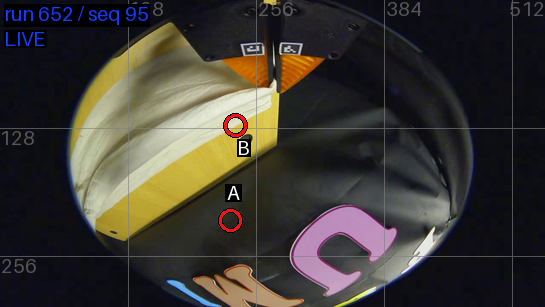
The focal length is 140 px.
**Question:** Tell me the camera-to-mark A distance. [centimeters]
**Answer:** 39.7 cm

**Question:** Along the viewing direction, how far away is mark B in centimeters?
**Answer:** 35.4 cm

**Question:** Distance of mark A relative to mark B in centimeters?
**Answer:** 35.2 cm

